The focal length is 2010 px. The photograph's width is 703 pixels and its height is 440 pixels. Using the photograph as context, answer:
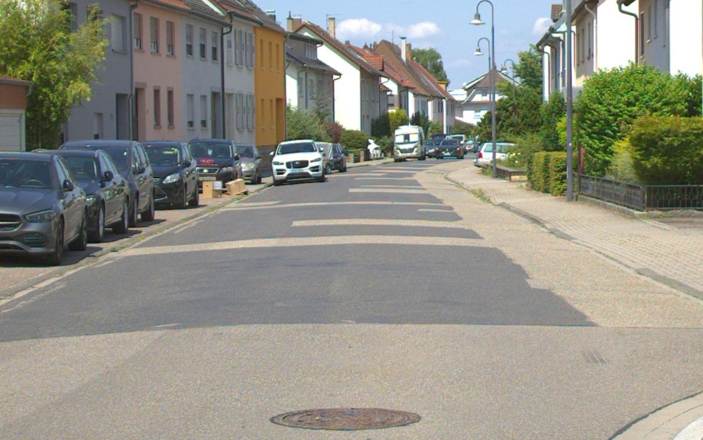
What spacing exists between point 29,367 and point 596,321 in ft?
15.9

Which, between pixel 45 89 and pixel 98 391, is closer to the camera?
pixel 98 391

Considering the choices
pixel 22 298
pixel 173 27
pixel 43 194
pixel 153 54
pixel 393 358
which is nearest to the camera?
pixel 393 358

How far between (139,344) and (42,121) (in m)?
41.1

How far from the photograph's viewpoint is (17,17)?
187 ft

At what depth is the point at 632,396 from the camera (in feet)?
39.4

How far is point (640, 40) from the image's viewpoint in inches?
2812

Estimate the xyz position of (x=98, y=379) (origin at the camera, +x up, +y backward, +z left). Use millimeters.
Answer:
(-1061, -13577, 1694)

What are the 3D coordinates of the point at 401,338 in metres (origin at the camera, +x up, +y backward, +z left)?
(-0.89, -15.18, -0.37)

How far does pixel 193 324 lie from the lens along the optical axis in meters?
16.8

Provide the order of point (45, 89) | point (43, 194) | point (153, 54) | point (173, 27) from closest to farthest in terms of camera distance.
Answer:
1. point (43, 194)
2. point (45, 89)
3. point (153, 54)
4. point (173, 27)

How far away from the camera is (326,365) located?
13.9 metres

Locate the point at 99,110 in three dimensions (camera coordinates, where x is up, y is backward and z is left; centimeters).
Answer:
(339, -6272, 783)

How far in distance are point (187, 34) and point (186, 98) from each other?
2.45m

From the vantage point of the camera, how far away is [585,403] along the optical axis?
11795 mm

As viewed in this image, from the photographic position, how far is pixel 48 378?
13796mm

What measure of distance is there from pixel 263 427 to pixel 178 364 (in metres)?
3.35

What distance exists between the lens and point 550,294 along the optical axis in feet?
63.7

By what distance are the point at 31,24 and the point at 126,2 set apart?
1003cm

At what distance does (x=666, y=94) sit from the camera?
4694 centimetres

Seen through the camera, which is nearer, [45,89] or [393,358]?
[393,358]

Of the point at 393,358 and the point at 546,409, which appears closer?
the point at 546,409

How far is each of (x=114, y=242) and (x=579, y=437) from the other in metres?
22.2
